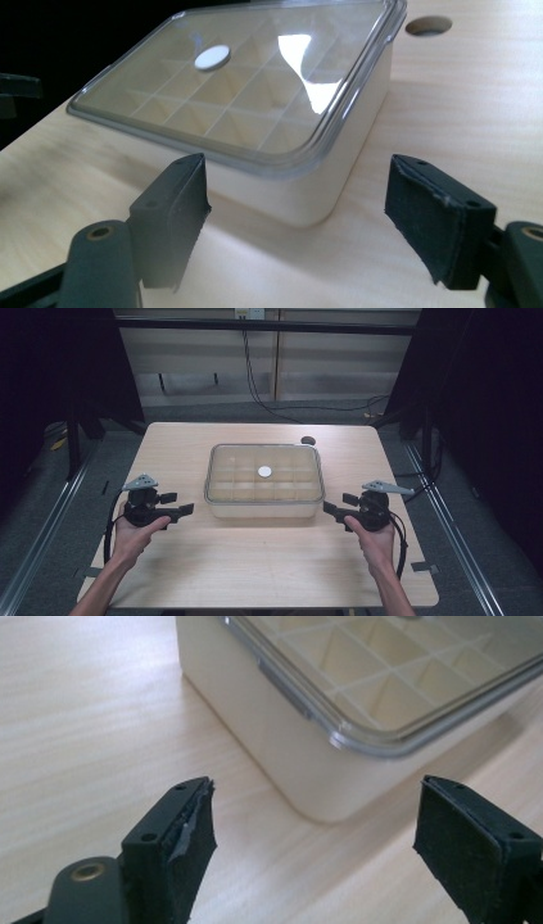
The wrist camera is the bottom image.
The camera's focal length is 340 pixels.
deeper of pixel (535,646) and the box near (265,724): Pixel (535,646).
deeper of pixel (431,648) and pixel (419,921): Pixel (431,648).
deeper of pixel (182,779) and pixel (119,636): Pixel (119,636).
